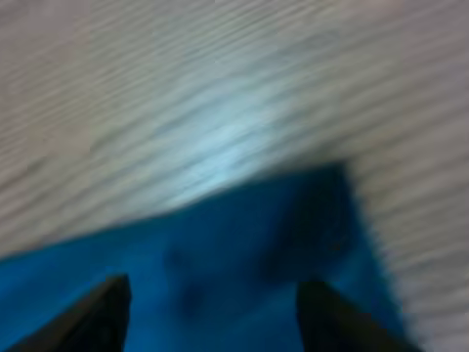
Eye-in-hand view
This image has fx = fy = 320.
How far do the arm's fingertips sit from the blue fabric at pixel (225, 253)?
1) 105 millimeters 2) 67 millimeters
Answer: 2
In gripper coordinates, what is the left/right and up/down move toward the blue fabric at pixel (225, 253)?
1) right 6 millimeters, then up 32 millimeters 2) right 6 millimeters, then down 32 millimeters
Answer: 2
